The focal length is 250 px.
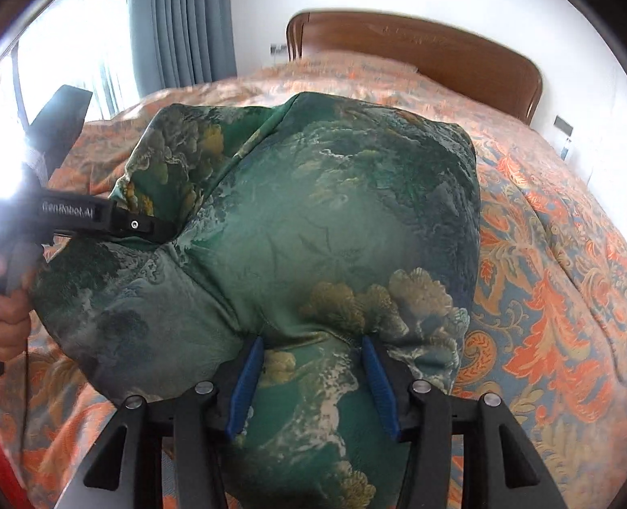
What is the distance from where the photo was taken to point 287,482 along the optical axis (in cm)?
5.7

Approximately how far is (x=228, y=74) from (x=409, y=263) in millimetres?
2398

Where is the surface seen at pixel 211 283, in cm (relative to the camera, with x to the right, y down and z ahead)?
(-4.8, 1.3, 11.1)

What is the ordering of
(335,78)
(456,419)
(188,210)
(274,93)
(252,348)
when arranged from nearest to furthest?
(456,419)
(252,348)
(188,210)
(274,93)
(335,78)

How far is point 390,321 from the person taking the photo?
0.10 m

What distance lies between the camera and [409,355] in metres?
0.10

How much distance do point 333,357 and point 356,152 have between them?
0.11m

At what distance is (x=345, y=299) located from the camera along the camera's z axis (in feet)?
0.34

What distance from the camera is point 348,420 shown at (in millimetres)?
75

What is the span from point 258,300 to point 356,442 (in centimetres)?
7.1

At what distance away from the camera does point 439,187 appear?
126 mm

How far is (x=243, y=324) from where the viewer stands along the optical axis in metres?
0.10

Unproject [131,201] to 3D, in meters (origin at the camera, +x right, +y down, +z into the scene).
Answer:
(-0.116, -0.037, 0.127)

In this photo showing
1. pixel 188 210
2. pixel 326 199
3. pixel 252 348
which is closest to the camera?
pixel 252 348

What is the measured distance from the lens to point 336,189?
0.384 ft

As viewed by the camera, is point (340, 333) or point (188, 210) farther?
point (188, 210)

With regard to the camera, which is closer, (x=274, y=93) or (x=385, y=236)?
(x=385, y=236)

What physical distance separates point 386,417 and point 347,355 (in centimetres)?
3.6

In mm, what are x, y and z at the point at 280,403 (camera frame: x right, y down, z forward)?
(-12, 55, 80)

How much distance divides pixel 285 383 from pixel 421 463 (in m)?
0.06

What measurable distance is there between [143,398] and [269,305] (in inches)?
2.57

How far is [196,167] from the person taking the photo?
6.10 inches

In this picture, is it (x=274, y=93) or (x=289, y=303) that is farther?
(x=274, y=93)
